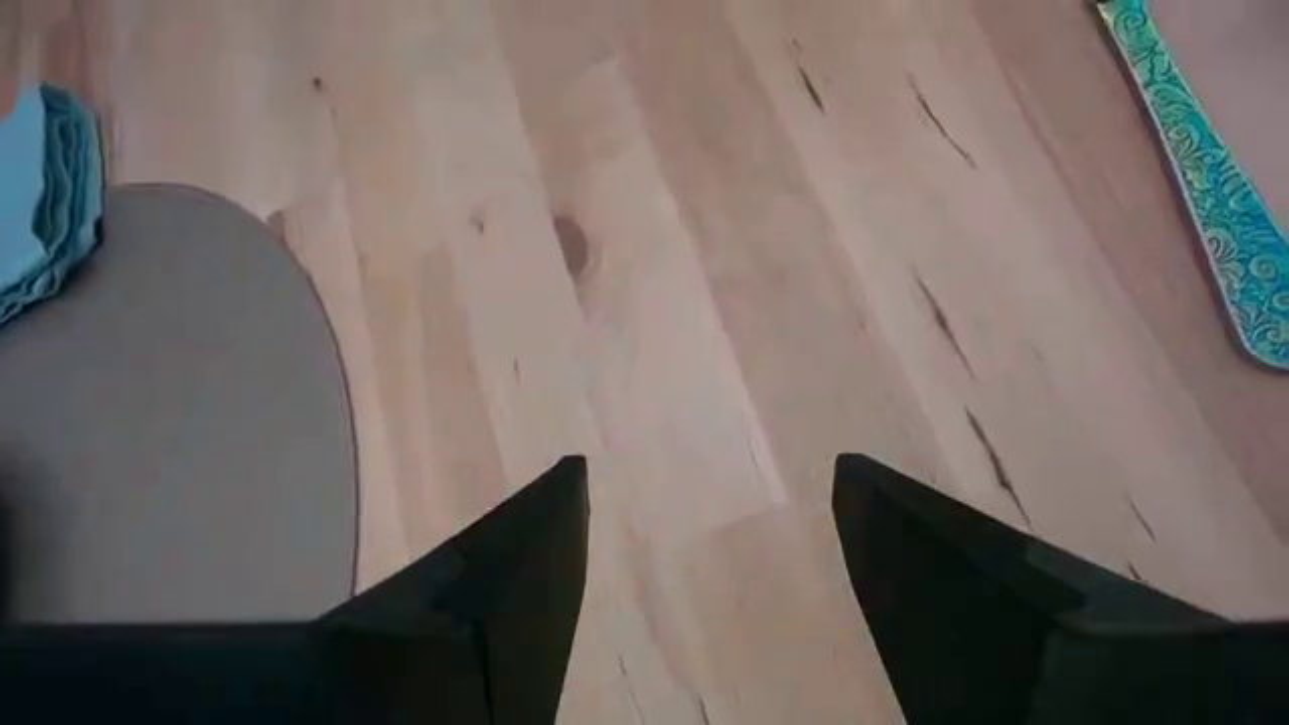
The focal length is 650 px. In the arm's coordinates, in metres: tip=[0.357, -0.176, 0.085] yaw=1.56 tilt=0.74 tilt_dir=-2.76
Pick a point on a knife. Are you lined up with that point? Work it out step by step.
Knife: at (1199, 192)
Going straight down, the gripper lands at: (787, 522)
Gap right in the image ~ 0.115 m
Gap up in the image ~ 0.082 m
Image right, in the arm's axes = (cos(yaw), sin(yaw)) = (cos(1.56), sin(1.56)) = (0.011, 1.000)
Image up, in the arm's axes = (-sin(yaw), cos(yaw)) = (-1.000, 0.011)
Move = gap right * image right + gap up * image up = 0.115 * (0.011, 1.000) + 0.082 * (-1.000, 0.011) = (-0.081, 0.116) m
Target = tip + move = (0.357, -0.176) + (-0.081, 0.116) = (0.276, -0.060) m
Distance to move = sqrt((-0.081)**2 + 0.116**2) = 0.141 m
Lined up (within 0.02 m)? 0.141 >= 0.02, so no
